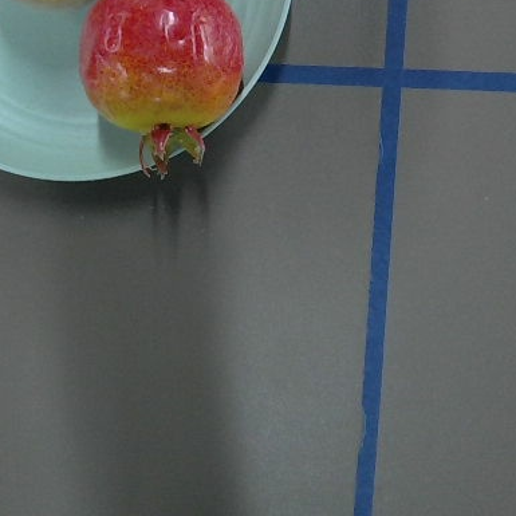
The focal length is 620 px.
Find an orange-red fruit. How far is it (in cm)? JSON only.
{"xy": [162, 50], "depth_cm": 26.7}
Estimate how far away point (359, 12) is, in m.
0.335
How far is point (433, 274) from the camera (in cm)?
34.1
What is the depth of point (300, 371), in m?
0.349
